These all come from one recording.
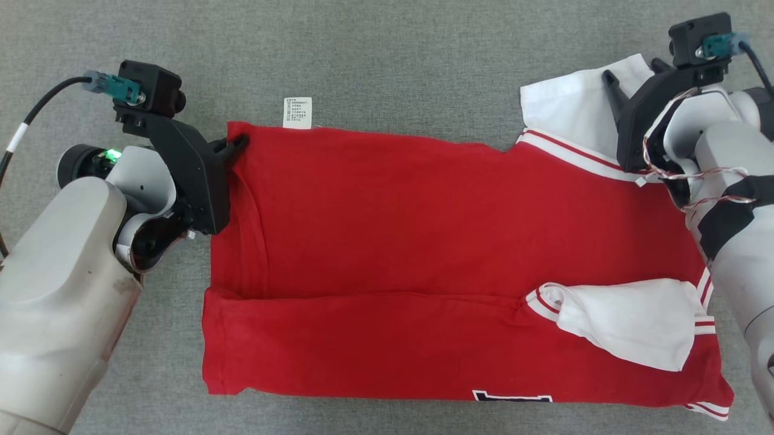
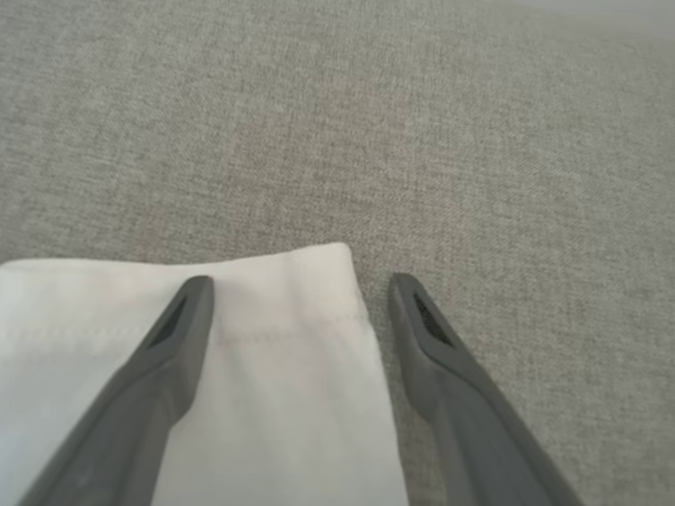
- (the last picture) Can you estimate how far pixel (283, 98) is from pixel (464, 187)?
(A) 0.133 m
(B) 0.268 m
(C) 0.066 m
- (C) 0.066 m
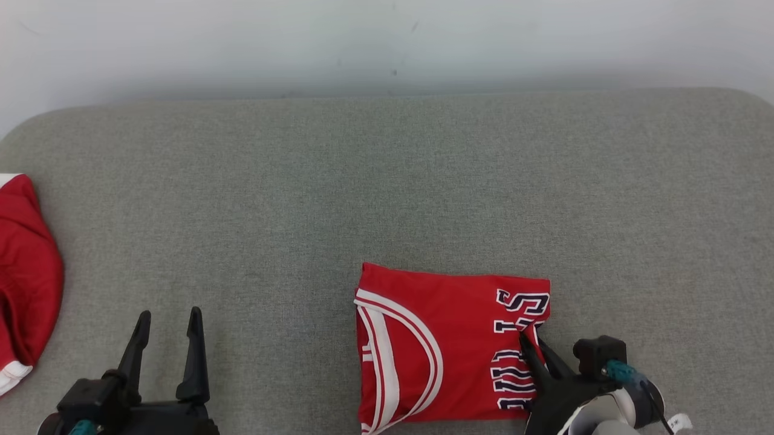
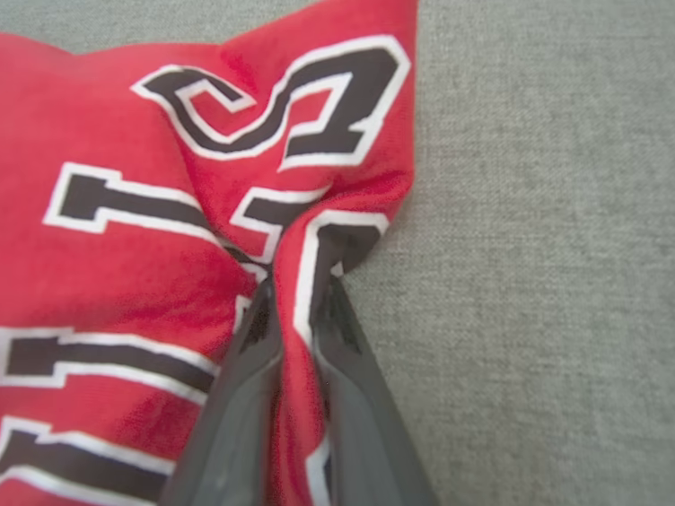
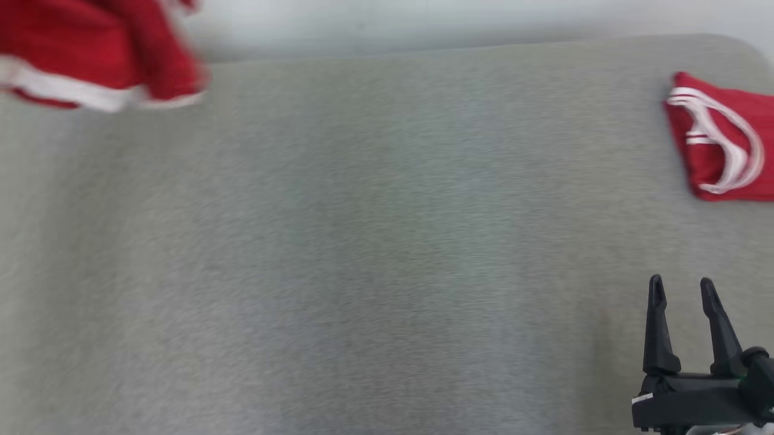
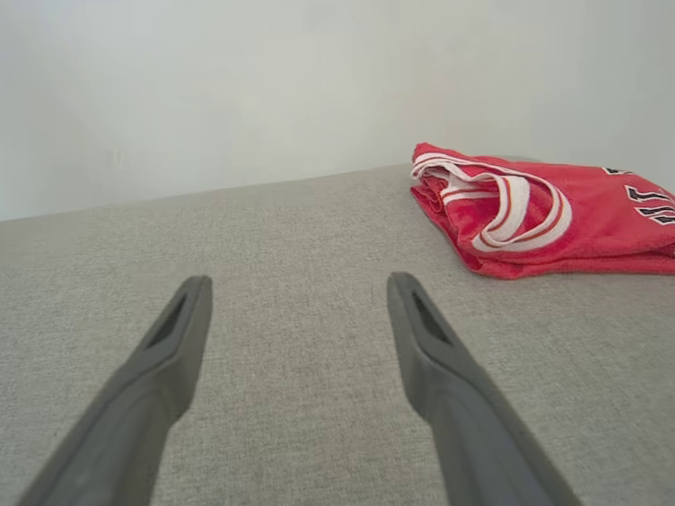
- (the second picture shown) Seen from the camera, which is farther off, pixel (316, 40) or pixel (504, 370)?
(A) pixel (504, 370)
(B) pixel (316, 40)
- (B) pixel (316, 40)
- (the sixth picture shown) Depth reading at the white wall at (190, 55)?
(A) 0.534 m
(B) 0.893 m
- (A) 0.534 m
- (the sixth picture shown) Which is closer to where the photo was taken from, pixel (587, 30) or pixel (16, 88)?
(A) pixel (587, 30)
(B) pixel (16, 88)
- (B) pixel (16, 88)
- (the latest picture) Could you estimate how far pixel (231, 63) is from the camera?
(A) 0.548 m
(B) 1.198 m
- (A) 0.548 m
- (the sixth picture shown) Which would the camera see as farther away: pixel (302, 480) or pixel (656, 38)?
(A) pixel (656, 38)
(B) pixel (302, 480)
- (A) pixel (656, 38)
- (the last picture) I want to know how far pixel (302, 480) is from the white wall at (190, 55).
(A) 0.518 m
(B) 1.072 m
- (A) 0.518 m
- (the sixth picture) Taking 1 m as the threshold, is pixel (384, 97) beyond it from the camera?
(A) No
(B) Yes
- (A) No
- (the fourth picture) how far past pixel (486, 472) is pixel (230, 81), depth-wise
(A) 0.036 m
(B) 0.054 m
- (A) 0.036 m
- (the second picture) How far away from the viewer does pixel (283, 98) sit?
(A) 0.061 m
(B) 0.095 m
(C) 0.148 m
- (C) 0.148 m
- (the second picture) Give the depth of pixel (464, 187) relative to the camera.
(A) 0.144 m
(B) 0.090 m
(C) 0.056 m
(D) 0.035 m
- (A) 0.144 m
